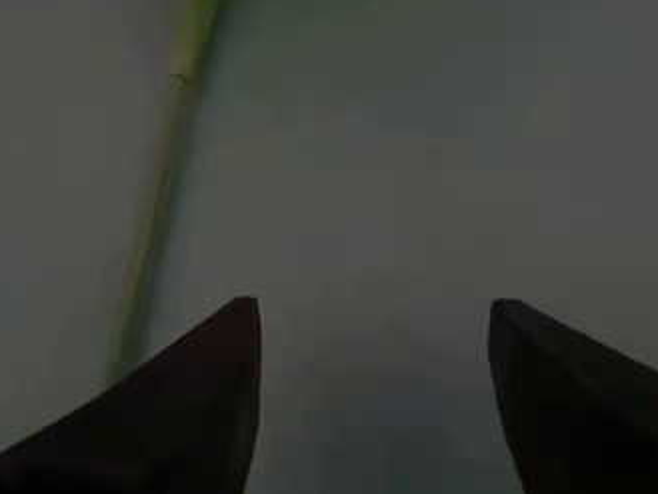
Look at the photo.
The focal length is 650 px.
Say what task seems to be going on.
Possibly handling a plant stem
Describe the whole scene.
The photo is dim and blurry, showing a plain greyish surface with two dark gripper fingers at the lower left and lower right. A thin green object that looks like a plant stem runs from the top down the left side, going behind the left finger.
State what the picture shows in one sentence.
A dark, close-up view past two gripper fingers shows a thin green stem-like object against a plain greyish surface.
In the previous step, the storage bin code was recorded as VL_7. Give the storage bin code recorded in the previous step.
VL_7
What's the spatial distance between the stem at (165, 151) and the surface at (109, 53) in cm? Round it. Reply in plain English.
Around 3 centimetres.
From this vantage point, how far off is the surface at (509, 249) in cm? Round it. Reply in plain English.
It's 13 centimetres away.
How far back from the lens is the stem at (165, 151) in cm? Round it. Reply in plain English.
Estimated at 15 centimetres.
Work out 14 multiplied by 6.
84
